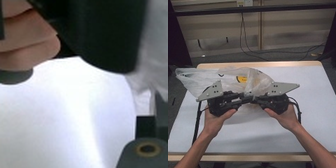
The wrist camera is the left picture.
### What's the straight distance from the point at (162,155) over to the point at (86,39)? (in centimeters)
3.9

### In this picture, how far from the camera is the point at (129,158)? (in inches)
2.6

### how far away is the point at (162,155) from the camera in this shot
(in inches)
2.6

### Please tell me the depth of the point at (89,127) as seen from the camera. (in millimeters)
383

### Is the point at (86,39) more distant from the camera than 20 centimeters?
No.

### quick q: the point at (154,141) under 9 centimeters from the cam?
Yes.

